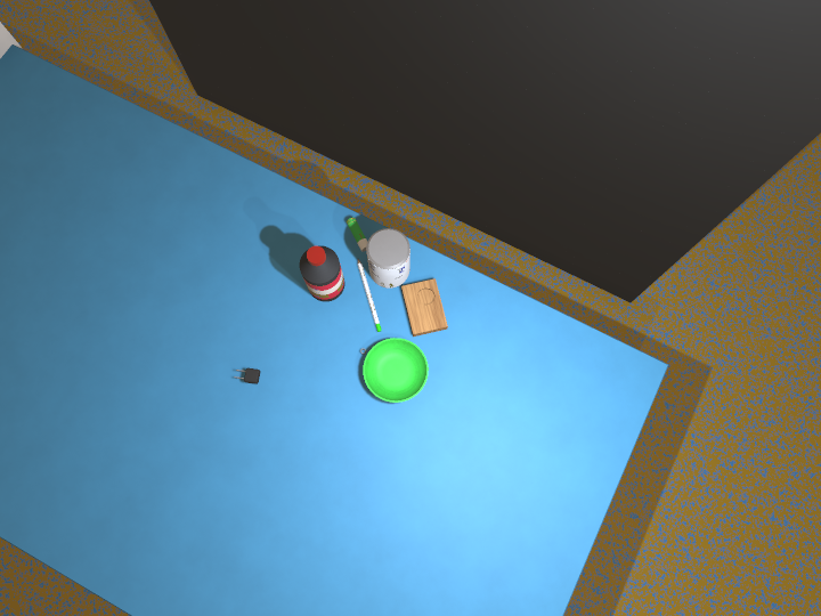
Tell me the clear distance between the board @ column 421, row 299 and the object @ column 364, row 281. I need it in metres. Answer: 0.052
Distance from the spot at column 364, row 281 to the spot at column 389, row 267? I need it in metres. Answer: 0.112
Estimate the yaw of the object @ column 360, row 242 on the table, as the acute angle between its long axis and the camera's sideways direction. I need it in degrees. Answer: 62
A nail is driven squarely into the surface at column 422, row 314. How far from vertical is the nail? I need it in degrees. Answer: 0
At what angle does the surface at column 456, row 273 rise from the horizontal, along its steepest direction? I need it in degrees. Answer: 0
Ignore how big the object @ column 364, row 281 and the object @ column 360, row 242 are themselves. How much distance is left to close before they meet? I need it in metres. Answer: 0.014
